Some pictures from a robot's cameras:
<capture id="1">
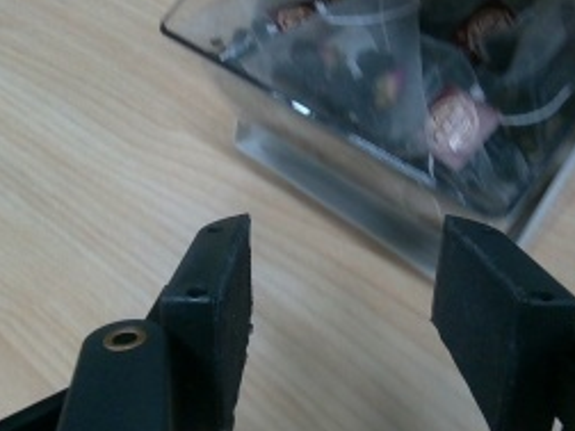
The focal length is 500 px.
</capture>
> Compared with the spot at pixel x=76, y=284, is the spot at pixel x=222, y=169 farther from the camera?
Yes.
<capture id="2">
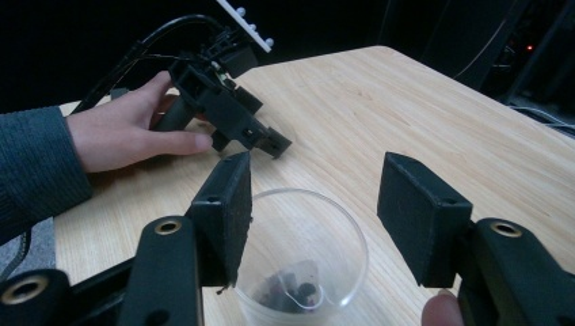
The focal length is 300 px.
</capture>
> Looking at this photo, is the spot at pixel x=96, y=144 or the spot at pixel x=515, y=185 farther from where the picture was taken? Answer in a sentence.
Between the spot at pixel x=96, y=144 and the spot at pixel x=515, y=185, the object deeper in the scene is the spot at pixel x=515, y=185.
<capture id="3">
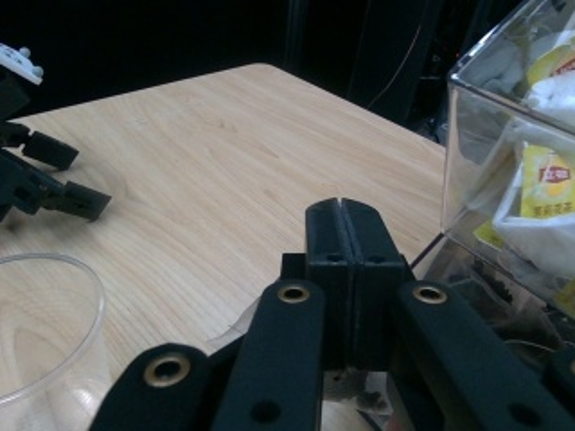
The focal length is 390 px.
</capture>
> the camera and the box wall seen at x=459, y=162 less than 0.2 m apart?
Yes.
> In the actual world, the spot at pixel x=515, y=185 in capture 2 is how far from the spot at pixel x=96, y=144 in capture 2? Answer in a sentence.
The distance separating the spot at pixel x=515, y=185 in capture 2 and the spot at pixel x=96, y=144 in capture 2 is roughly 0.418 m.
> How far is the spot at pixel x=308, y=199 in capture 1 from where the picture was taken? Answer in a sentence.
Measured from the camera, the spot at pixel x=308, y=199 in capture 1 is 0.223 m away.
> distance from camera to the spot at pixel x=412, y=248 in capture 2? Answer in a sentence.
From where the picture was taken, the spot at pixel x=412, y=248 in capture 2 is about 0.084 m away.
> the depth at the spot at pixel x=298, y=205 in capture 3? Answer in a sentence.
The range from the camera to the spot at pixel x=298, y=205 in capture 3 is 0.373 m.
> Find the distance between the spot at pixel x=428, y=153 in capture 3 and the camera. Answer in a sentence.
The z-distance from the camera to the spot at pixel x=428, y=153 in capture 3 is 0.481 m.
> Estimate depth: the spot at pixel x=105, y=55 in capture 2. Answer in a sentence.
The spot at pixel x=105, y=55 in capture 2 sits 0.872 m from the camera.
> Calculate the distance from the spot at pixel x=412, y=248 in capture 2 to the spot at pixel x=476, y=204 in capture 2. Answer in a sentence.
The distance from the spot at pixel x=412, y=248 in capture 2 to the spot at pixel x=476, y=204 in capture 2 is 0.267 m.
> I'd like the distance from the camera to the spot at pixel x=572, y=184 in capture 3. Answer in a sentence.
The camera is separated from the spot at pixel x=572, y=184 in capture 3 by 0.126 m.
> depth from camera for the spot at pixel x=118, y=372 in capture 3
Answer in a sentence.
Relative to the camera, the spot at pixel x=118, y=372 in capture 3 sits at a depth of 0.234 m.
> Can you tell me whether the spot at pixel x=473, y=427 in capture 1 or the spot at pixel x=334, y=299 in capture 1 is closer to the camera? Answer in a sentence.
Looking at the spot at pixel x=473, y=427 in capture 1 and the spot at pixel x=334, y=299 in capture 1, the camera sits closer to the spot at pixel x=473, y=427 in capture 1.
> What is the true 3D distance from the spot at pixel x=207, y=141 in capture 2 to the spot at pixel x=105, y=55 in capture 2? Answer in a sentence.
The direct distance between the spot at pixel x=207, y=141 in capture 2 and the spot at pixel x=105, y=55 in capture 2 works out to 0.809 m.
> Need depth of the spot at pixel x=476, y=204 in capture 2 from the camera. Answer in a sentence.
The spot at pixel x=476, y=204 in capture 2 sits 0.298 m from the camera.
